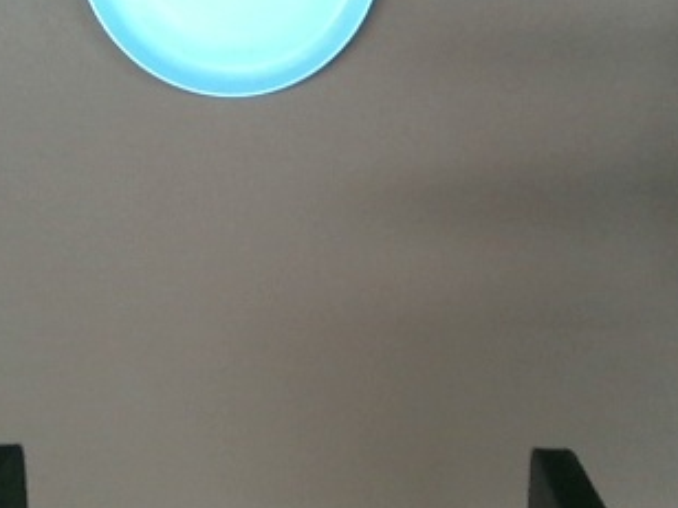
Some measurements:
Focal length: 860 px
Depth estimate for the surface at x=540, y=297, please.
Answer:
59.0 centimeters from the camera.
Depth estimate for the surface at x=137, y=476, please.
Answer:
62.6 centimeters from the camera.
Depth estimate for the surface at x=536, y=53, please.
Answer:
53.9 centimeters from the camera.
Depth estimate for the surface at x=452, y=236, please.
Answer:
57.6 centimeters from the camera.
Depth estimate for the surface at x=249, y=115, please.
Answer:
54.8 centimeters from the camera.
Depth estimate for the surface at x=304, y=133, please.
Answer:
55.2 centimeters from the camera.
